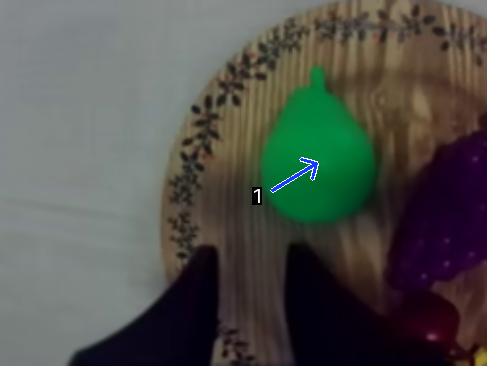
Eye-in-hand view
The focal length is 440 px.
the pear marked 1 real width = 2.7 inches.
